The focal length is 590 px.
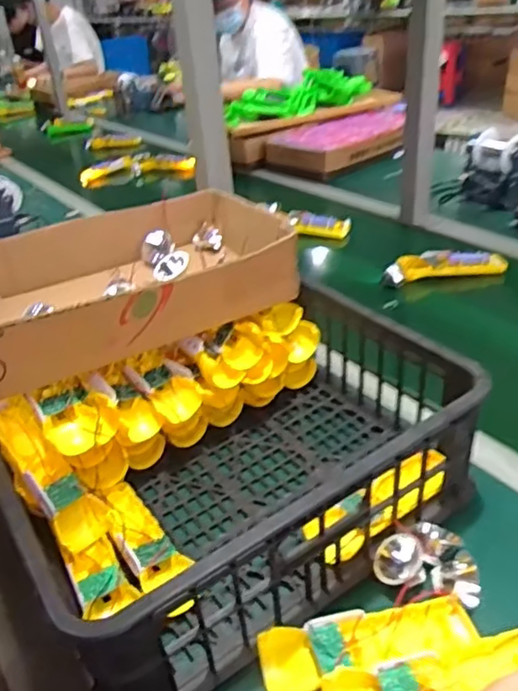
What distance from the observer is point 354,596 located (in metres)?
0.503

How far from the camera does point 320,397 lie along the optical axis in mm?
716

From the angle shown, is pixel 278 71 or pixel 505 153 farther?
pixel 278 71

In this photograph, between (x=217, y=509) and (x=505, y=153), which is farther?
(x=505, y=153)

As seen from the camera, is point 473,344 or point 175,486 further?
point 473,344

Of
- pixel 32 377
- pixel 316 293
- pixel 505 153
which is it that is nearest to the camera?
pixel 32 377

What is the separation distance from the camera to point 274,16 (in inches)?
76.41

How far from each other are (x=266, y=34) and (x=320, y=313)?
5.208 feet

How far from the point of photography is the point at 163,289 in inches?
22.52

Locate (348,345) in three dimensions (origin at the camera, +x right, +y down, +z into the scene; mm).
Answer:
(101, 0, 677)

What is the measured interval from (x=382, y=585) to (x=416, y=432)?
141 millimetres

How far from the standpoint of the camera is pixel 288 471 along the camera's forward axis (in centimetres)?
62.5

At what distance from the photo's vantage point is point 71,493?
53.1cm

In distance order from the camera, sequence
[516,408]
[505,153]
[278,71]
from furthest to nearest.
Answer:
[278,71], [505,153], [516,408]

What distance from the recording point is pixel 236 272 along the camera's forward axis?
2.006 ft

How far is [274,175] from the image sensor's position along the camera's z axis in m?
1.472

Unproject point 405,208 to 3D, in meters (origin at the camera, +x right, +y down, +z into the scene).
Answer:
(0.274, -0.260, 1.120)

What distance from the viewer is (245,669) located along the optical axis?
0.457 m

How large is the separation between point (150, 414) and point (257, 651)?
25.7cm

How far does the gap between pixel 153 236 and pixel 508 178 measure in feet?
2.397

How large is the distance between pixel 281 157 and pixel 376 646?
1223 millimetres

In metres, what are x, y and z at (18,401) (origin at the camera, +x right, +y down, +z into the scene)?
(-0.231, 0.053, 0.550)

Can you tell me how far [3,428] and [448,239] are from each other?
0.896 m
